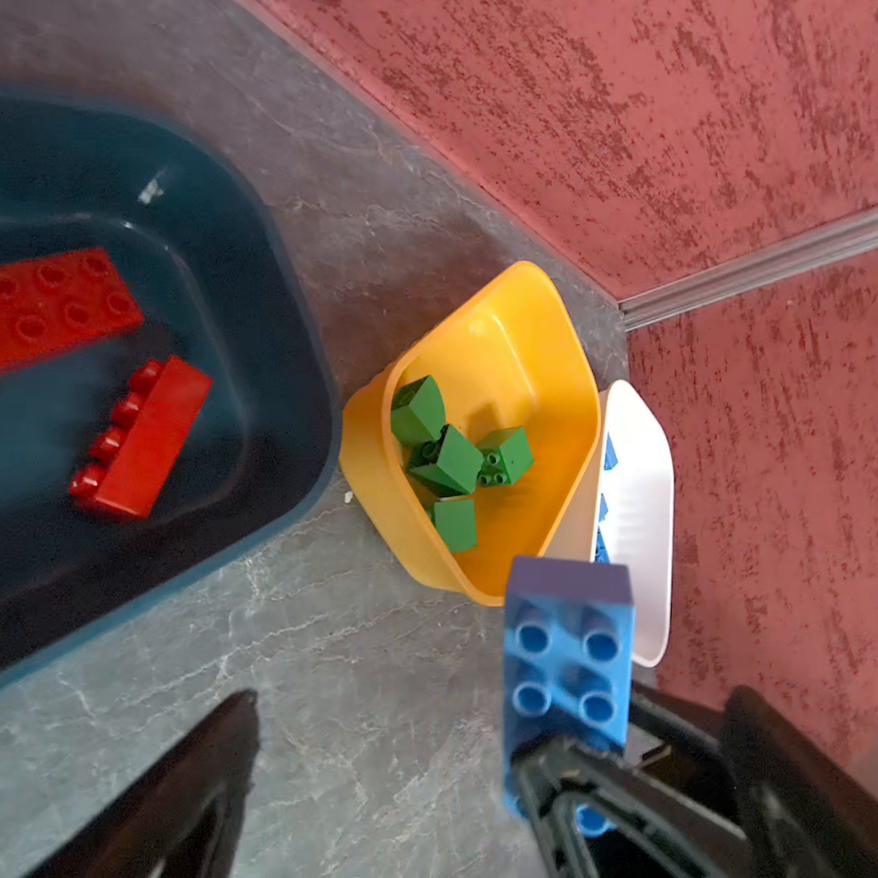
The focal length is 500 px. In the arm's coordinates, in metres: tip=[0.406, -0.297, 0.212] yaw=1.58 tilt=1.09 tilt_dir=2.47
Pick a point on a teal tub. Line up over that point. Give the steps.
Teal tub: at (273, 252)
Spot straight below the gripper: (128, 654)
Offset right in the picture: about 0.006 m
Offset up in the picture: about 0.162 m
Picture right, in the arm's axes = (cos(yaw), sin(yaw)) = (cos(1.58), sin(1.58)) = (-0.009, 1.000)
Picture up, in the arm's axes = (-sin(yaw), cos(yaw)) = (-1.000, -0.009)
Move = offset right * picture right + offset up * picture up = 0.006 * (-0.009, 1.000) + 0.162 * (-1.000, -0.009) = (-0.162, 0.005) m
New position = tip + move = (0.406, -0.297) + (-0.162, 0.005) = (0.244, -0.292) m
Length of the move = sqrt((-0.162)^2 + 0.005^2) = 0.162 m
Lined up to begin with (within 0.02 m)? 0.162 >= 0.02, so no
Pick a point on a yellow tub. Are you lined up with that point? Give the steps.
Yellow tub: at (515, 342)
Spot straight below the gripper: (128, 654)
Offset right in the picture: about 0.258 m
Offset up in the picture: about 0.233 m
Picture right, in the arm's axes = (cos(yaw), sin(yaw)) = (cos(1.58), sin(1.58)) = (-0.009, 1.000)
Picture up, in the arm's axes = (-sin(yaw), cos(yaw)) = (-1.000, -0.009)
Move = offset right * picture right + offset up * picture up = 0.258 * (-0.009, 1.000) + 0.233 * (-1.000, -0.009) = (-0.235, 0.256) m
New position = tip + move = (0.406, -0.297) + (-0.235, 0.256) = (0.171, -0.041) m
Length of the move = sqrt((-0.235)^2 + 0.256^2) = 0.348 m
Lined up (within 0.02 m)? 0.348 >= 0.02, so no
